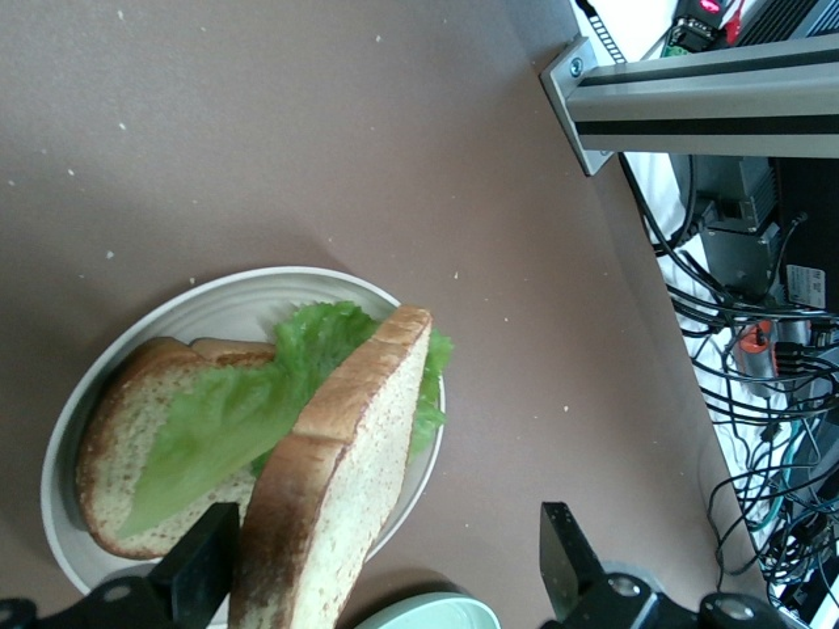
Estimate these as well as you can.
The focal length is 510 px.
gripper-frame offset to the beige plate located at <236, 303>:
7.5 cm to the left, 6.4 cm up and 7.2 cm forward
